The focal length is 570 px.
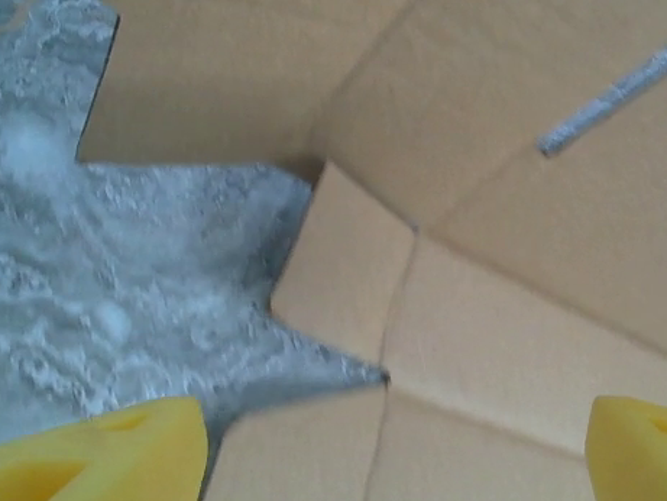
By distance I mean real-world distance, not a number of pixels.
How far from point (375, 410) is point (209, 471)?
0.167 ft

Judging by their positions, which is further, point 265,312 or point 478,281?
point 478,281

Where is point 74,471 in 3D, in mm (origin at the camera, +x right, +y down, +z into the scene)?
(-32, 27, 75)

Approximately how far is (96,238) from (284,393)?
0.065 m

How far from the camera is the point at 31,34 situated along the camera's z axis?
0.157 m

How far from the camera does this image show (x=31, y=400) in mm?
137

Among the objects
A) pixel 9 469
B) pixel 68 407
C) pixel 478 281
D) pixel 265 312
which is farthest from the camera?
pixel 478 281

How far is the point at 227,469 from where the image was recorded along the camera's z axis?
6.00 inches

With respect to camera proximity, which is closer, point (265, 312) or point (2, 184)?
point (2, 184)

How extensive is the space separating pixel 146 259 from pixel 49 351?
0.102 ft

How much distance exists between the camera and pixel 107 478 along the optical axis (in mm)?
70

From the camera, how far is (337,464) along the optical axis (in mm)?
166

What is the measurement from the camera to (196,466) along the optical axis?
95 mm

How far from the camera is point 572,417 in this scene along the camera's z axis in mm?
208

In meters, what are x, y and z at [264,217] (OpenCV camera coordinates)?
(-0.021, -0.010, 0.174)

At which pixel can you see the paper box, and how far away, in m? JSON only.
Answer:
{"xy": [496, 345], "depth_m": 0.201}

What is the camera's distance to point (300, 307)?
17.1 centimetres

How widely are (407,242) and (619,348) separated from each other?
0.355 feet
